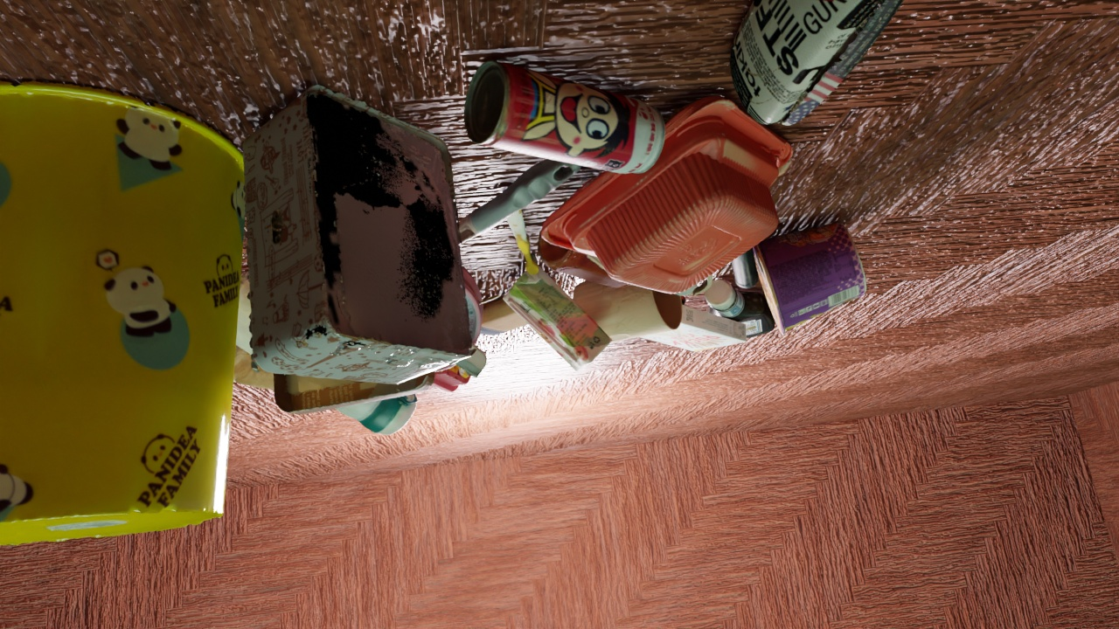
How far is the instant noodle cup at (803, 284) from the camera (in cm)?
87.3
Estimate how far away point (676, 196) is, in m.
0.62
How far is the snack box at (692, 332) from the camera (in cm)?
105.1
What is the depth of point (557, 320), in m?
0.87
